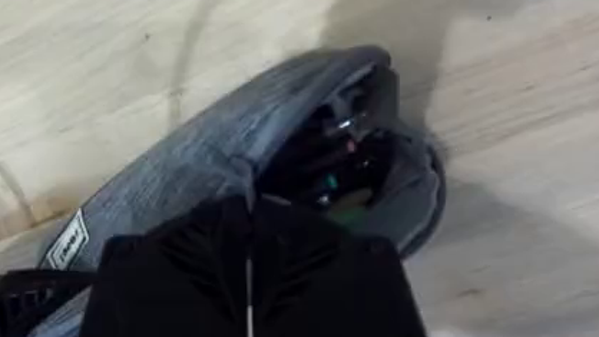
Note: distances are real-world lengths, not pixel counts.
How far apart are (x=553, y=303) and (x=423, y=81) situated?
0.140m

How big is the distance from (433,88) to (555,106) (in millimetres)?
59

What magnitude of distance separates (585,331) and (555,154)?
0.331ft

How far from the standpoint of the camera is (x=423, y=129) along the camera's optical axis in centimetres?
28.2

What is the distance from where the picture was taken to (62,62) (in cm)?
28.8

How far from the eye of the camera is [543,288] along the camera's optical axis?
11.66 inches

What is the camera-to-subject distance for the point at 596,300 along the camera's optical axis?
29.5cm

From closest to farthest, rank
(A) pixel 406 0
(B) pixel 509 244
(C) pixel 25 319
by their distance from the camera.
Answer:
1. (C) pixel 25 319
2. (A) pixel 406 0
3. (B) pixel 509 244

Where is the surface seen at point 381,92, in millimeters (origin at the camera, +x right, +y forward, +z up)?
(38, 249, 35)

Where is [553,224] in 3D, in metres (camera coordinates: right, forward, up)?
(0.131, 0.288, -0.029)

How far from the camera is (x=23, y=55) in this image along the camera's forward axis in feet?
0.947

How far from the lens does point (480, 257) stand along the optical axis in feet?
0.968

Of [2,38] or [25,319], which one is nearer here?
[25,319]

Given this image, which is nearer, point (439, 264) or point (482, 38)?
point (482, 38)

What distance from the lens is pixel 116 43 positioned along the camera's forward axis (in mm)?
283

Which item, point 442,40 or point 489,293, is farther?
point 489,293

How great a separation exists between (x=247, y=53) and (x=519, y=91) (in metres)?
0.139

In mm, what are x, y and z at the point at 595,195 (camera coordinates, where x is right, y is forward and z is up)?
(149, 283, -14)

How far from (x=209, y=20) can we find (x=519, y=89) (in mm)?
161

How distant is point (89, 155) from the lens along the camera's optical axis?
0.299 meters

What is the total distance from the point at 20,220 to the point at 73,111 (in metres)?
0.081

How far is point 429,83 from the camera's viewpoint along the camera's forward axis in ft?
0.906

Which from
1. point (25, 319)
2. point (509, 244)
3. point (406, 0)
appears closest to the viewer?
point (25, 319)
